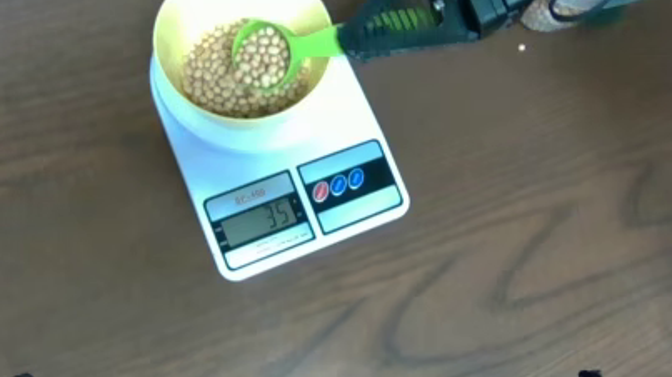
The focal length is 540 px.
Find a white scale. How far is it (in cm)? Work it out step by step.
Position in the image: (289, 196)
Opposite edges: (184, 174), (367, 102)
Apparent size = sqrt((367 - 184)^2 + (174 - 102)^2) = 197 px
True size: about 14.9 cm
Depth = focal length * true size / apparent size = 540 * 14.9 / 197 = 40.8 cm
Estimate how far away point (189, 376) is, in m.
0.38
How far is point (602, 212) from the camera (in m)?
0.44
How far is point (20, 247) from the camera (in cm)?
38.7
